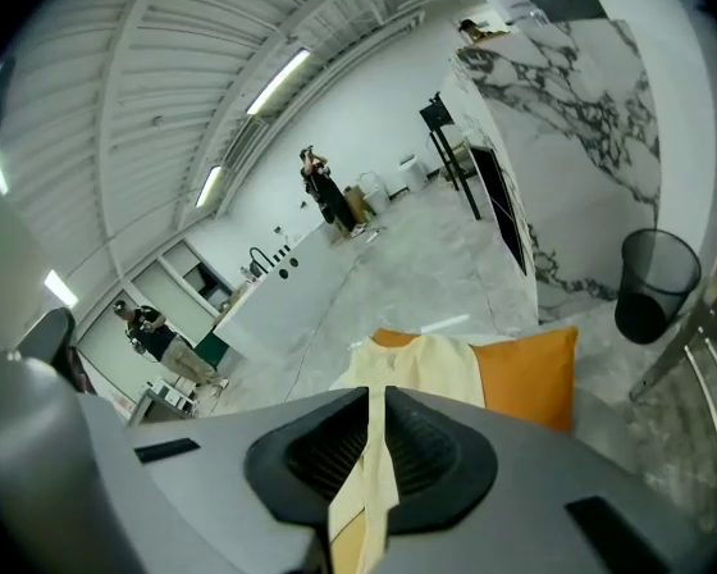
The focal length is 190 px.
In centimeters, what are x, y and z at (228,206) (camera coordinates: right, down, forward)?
(-367.9, -225.1, 469.7)

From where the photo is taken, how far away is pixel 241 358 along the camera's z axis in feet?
7.934

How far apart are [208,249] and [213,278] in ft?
2.553

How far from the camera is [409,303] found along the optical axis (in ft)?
3.569

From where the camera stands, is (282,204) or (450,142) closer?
(450,142)

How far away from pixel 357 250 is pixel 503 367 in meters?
2.371

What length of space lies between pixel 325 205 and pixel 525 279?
3.062 m

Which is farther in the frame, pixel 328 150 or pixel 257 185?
pixel 257 185

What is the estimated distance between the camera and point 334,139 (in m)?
3.194

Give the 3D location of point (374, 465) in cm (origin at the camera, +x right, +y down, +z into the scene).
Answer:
(2.4, 32.8, 27.5)

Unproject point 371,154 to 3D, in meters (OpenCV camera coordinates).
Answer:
(0.225, -2.522, 3.243)

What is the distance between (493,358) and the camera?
257 mm

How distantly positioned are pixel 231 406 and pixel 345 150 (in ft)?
14.204

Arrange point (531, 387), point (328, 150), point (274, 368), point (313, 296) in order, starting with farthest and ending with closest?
point (328, 150) > point (313, 296) > point (274, 368) > point (531, 387)

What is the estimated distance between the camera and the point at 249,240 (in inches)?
205.52

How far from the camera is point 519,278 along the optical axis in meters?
0.665

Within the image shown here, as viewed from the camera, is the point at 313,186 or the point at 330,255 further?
the point at 313,186

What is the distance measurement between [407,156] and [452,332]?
140.07 inches

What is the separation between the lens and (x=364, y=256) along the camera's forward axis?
217.2 centimetres

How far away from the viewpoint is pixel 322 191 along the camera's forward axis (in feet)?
9.466

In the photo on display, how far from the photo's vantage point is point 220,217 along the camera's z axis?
474.1cm

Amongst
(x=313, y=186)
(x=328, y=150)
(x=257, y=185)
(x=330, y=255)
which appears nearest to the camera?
(x=330, y=255)

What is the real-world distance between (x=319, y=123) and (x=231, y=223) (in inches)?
145.77
